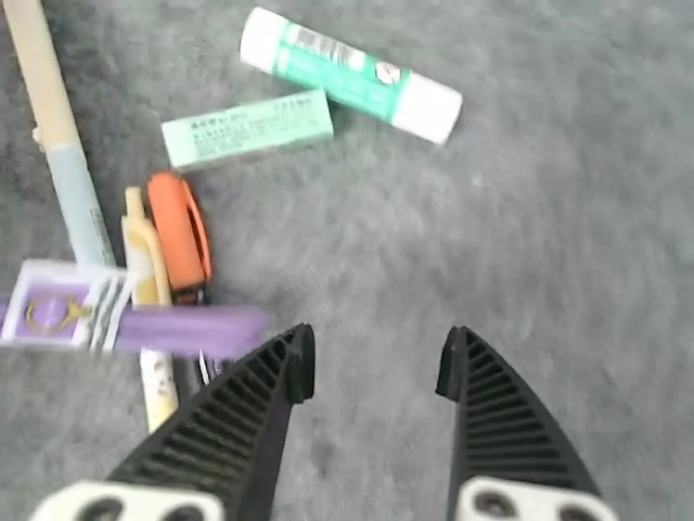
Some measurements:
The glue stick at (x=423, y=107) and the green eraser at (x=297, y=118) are 0.046m apart.
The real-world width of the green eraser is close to 0.017m.
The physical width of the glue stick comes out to 0.019m.
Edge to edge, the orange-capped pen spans 0.016m.
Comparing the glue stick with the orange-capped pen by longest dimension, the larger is the glue stick.
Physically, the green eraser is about 0.059m in length.
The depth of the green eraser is 0.177m.
